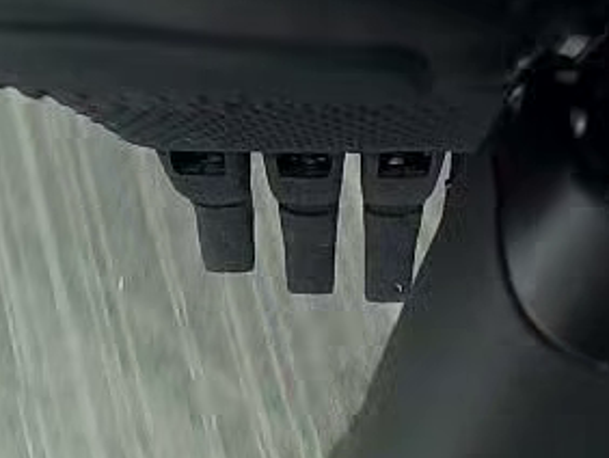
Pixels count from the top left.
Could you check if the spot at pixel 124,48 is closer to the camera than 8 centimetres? Yes.
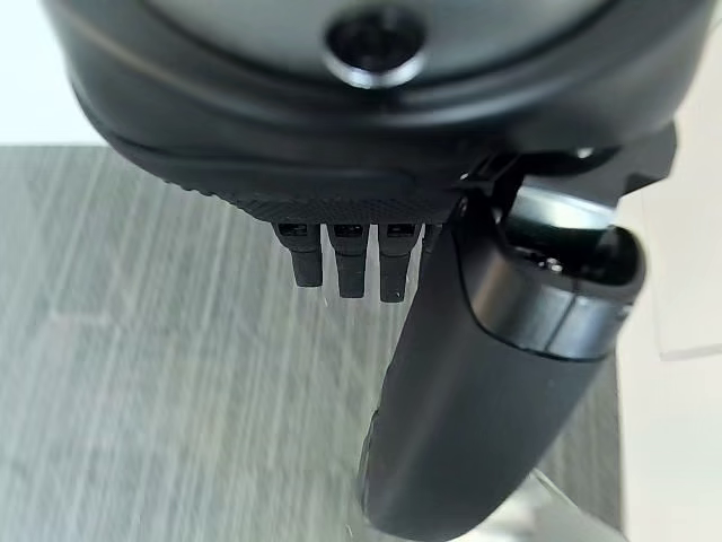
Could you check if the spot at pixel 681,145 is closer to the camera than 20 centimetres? No.
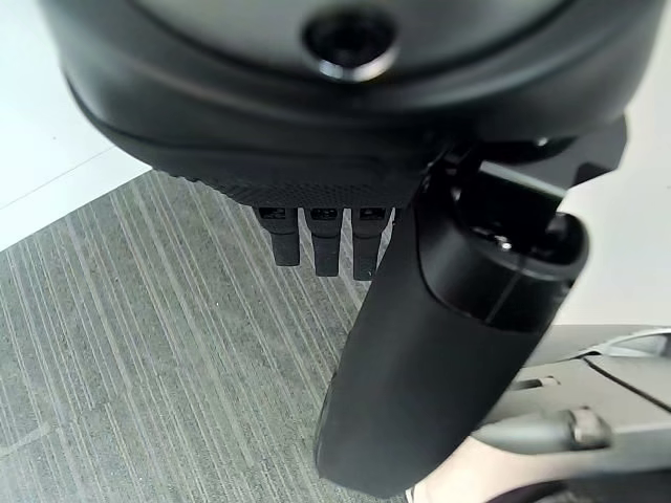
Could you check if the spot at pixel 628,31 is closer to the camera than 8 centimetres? Yes.
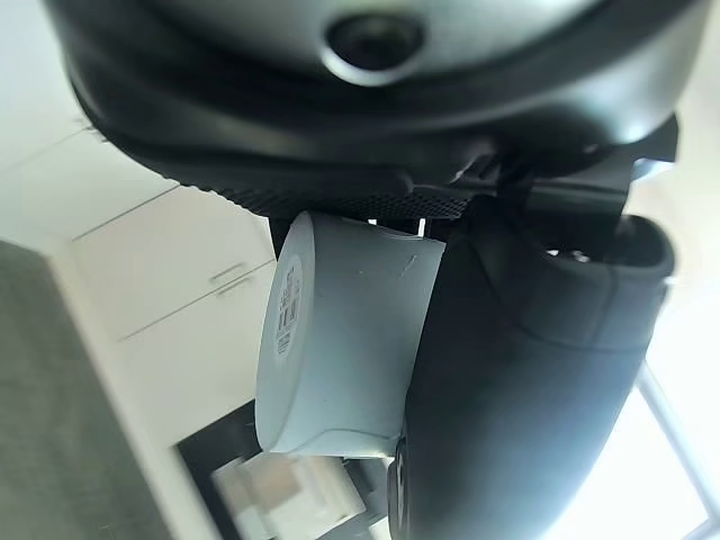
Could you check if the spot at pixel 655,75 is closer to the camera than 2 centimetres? No.
